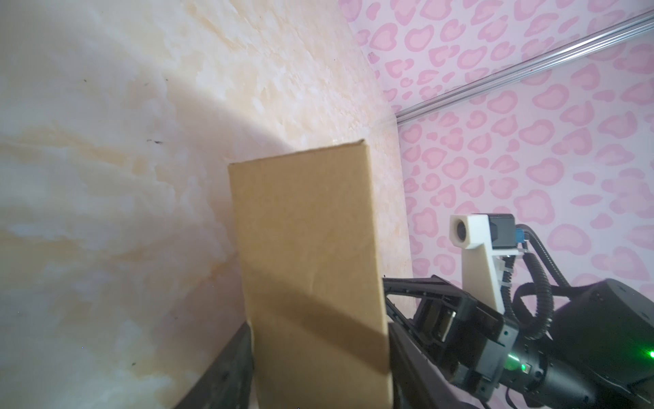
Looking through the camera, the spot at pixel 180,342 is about 14.5 centimeters away.
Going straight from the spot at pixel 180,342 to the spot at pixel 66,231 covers 8.5 centimeters.
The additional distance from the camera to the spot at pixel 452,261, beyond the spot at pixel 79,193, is 55.9 centimeters.
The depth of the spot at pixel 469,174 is 70.9 centimeters.
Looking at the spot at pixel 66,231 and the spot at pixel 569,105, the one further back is the spot at pixel 569,105.
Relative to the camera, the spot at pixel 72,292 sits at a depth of 11.1 centimeters.
